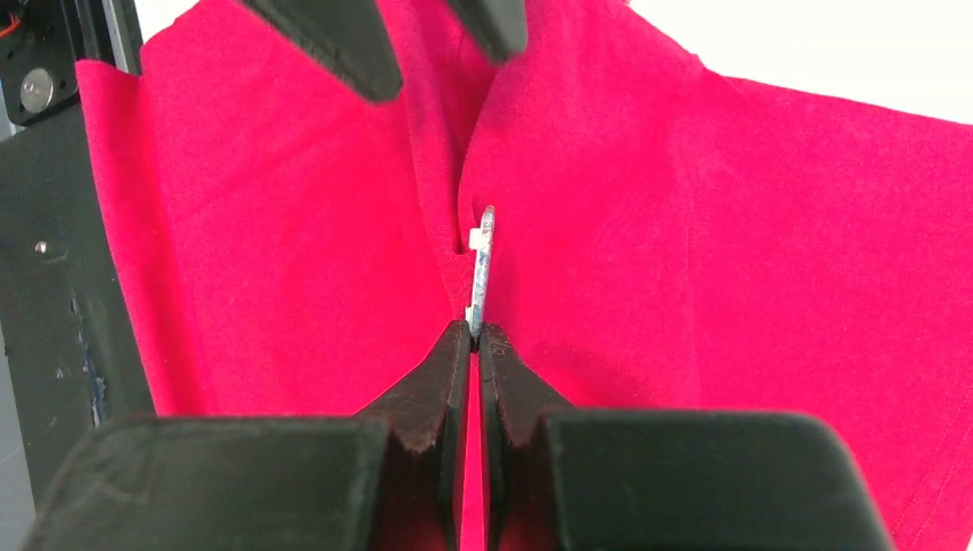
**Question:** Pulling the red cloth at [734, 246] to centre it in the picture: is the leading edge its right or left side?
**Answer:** Left.

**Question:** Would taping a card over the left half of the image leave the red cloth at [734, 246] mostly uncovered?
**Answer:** Yes.

